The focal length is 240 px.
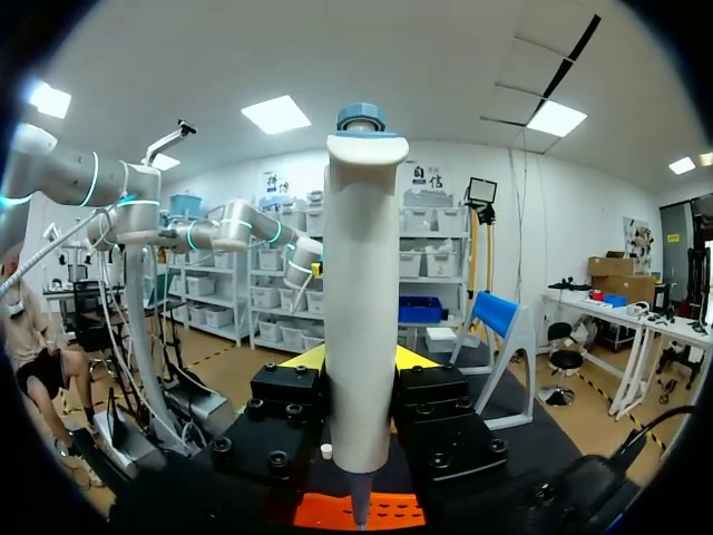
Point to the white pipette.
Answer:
(360,291)

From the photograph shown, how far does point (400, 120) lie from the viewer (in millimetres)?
2252

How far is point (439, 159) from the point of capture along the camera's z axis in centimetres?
261.5

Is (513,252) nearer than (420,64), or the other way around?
(420,64)

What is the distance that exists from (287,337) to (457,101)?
3.001 m

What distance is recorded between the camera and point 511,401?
41.9 cm

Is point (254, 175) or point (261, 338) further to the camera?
point (254, 175)

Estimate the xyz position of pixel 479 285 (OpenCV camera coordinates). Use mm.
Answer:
(1367, 295, 2470)

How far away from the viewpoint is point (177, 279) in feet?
9.516

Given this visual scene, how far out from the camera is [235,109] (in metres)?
1.839

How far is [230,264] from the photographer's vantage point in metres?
2.554

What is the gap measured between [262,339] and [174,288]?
6.442 feet

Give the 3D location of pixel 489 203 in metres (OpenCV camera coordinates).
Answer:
(1.183, -0.525, 1.898)

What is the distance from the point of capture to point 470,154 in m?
2.537

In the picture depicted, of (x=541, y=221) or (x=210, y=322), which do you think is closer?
(x=541, y=221)

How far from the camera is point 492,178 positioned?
2.483m

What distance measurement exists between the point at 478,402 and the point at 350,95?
2372 millimetres

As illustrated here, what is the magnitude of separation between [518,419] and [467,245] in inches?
86.10
